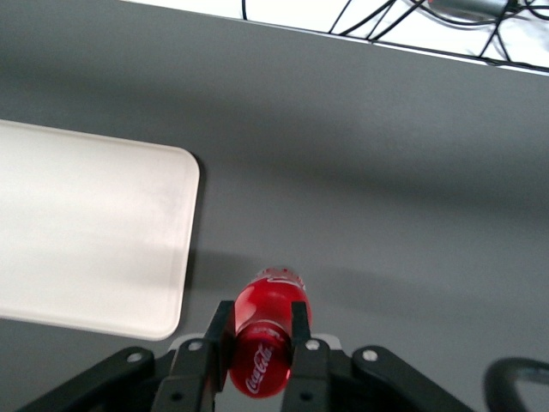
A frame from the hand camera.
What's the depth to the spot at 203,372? 98 millimeters
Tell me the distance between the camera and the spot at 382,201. 456 millimeters
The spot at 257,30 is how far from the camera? 438 millimeters
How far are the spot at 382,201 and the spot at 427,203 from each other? 64 millimeters
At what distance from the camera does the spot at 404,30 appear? 444 millimeters
